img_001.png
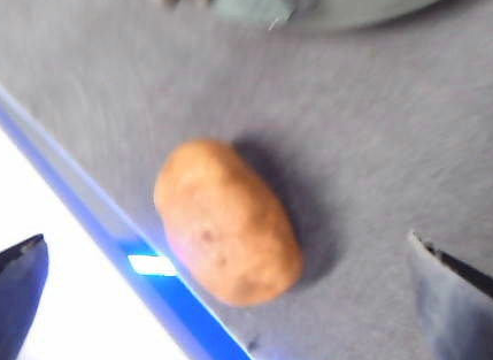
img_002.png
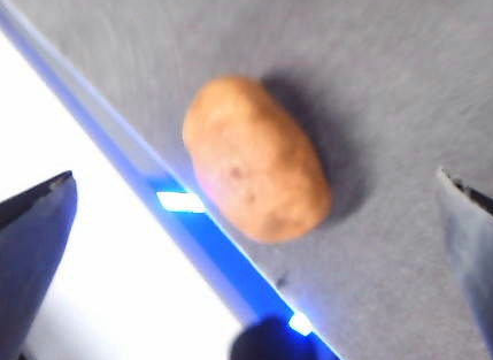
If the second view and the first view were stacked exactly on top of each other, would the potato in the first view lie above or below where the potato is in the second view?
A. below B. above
A
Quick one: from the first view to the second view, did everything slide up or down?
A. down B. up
B
